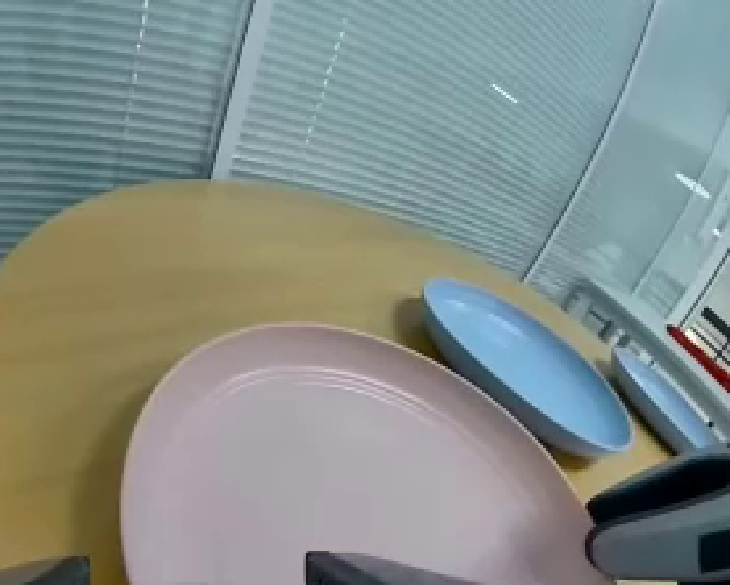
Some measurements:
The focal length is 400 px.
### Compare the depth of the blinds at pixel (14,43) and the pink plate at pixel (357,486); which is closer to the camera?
The pink plate sits closer.

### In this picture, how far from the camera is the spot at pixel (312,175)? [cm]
Around 83 centimetres.

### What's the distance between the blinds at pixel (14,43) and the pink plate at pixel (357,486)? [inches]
Best guess: 28 inches.

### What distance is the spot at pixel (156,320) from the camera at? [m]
Approximately 0.25 metres.

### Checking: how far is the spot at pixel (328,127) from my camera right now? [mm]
Looks like 801 millimetres.

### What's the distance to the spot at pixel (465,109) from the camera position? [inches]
38 inches or so.

